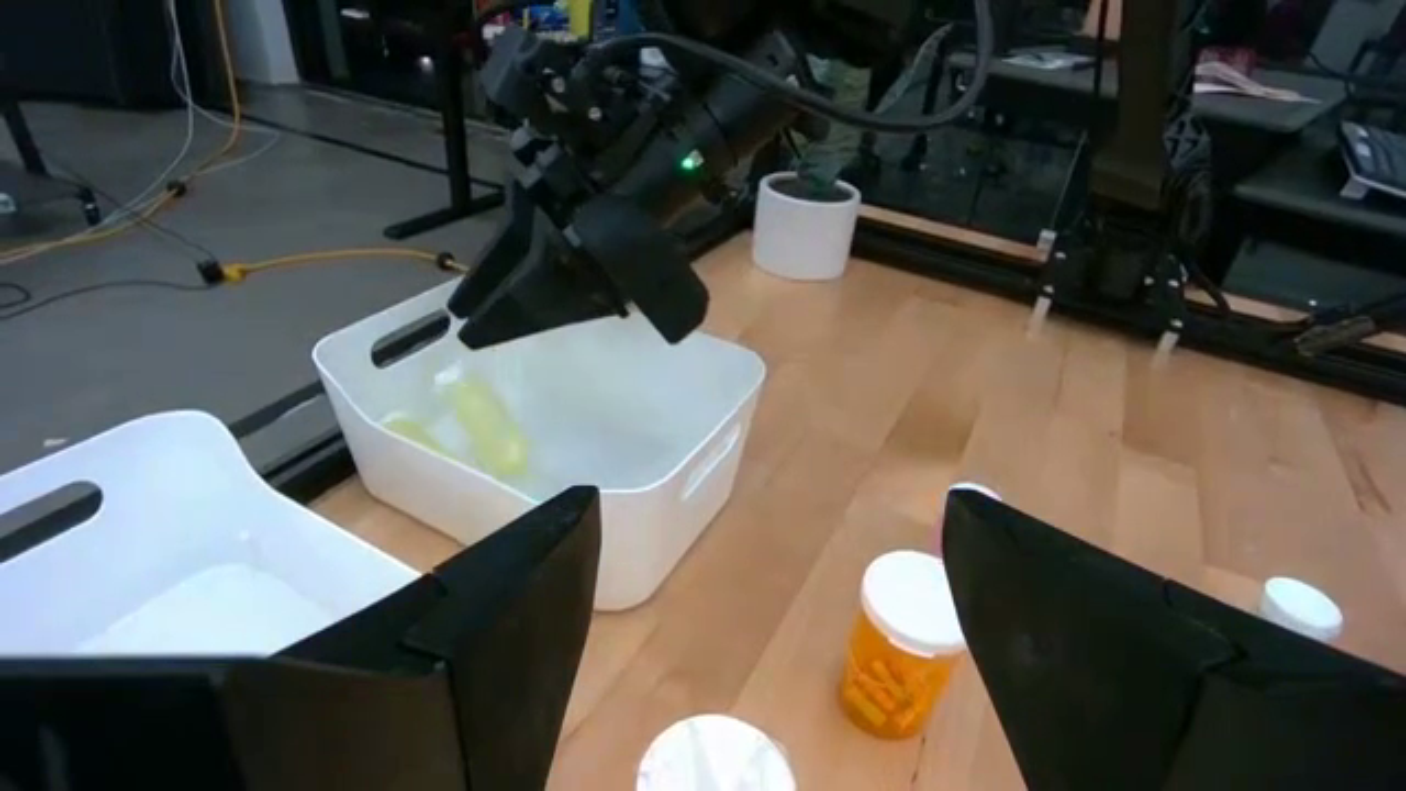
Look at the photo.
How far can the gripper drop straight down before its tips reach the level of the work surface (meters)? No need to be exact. Around 0.19 meters.
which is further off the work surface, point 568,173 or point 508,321 Point 568,173.
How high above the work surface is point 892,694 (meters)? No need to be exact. Around 0.03 meters.
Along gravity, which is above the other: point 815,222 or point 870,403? Point 815,222.
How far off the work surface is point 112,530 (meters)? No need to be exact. Around 0.04 meters.
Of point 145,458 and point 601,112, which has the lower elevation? Point 145,458.
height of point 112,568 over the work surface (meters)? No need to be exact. Around 0.03 meters.
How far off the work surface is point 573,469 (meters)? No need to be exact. Around 0.00 meters.
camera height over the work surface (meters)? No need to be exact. Around 0.26 meters.
